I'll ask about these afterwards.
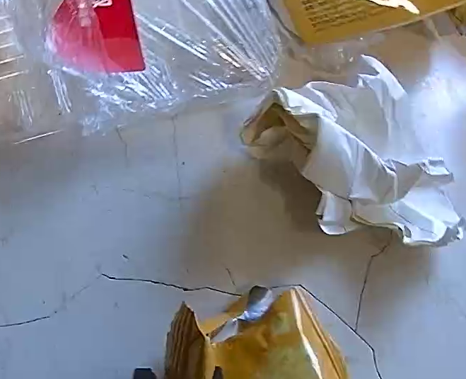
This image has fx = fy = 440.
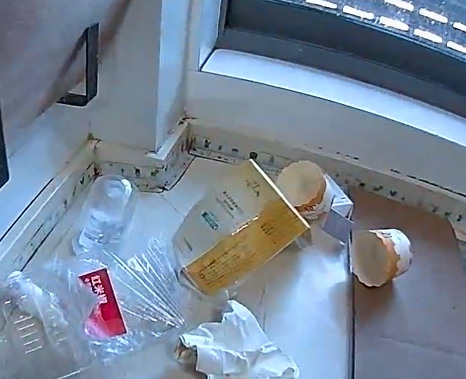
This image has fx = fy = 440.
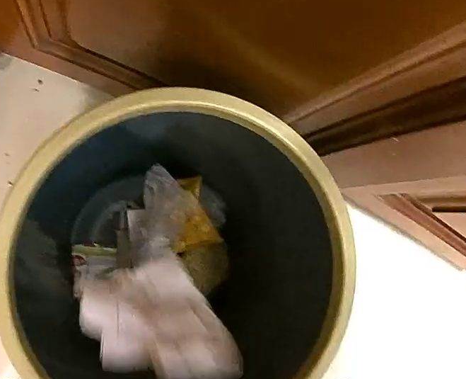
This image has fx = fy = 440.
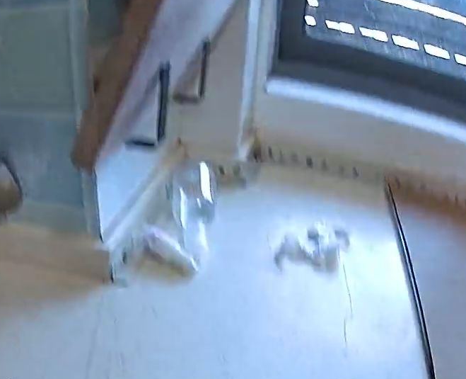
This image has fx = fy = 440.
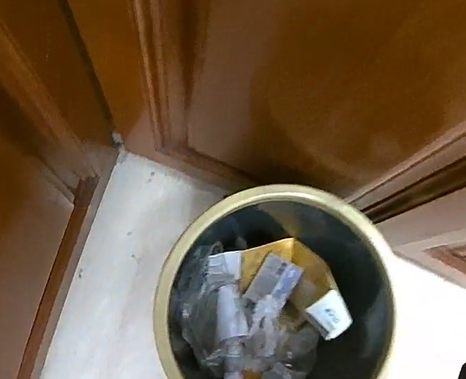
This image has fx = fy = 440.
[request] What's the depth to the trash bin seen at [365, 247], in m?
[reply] 0.440 m
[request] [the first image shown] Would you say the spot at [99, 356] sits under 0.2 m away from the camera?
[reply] Yes
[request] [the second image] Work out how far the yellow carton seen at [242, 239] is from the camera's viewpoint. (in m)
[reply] 0.389 m
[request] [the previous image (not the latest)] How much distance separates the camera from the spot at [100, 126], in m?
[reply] 0.307 m
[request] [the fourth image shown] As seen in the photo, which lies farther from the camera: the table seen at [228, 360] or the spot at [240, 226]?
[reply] The spot at [240, 226]
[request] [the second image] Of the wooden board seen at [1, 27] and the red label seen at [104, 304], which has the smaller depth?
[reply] The wooden board
